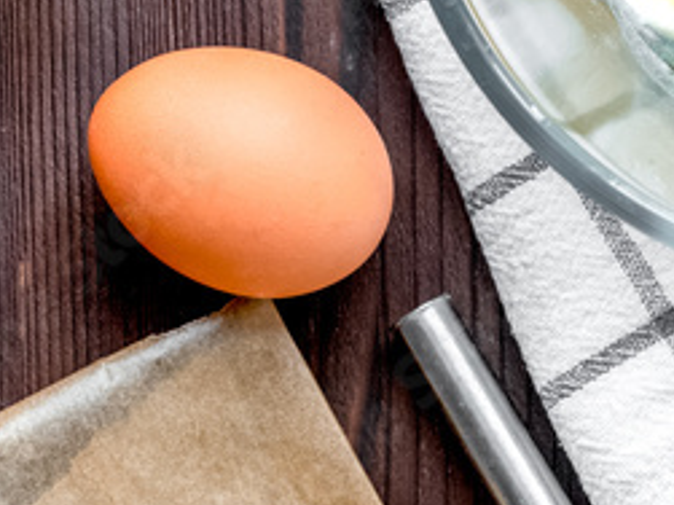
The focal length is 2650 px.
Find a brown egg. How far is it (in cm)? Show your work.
Position in the image: (243, 170)
Endpoints: (92, 111), (385, 224)
Span in pixels = sqrt((385 - 92)^2 + (224 - 111)^2) = 314 px
Actual span ≈ 5.6 cm
Distance = focal length * actual span / span in pixels = 2650 * 5.6 / 314 = 47.3 cm
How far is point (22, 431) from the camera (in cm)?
49.8
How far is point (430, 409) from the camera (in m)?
0.51
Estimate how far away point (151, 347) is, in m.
0.50
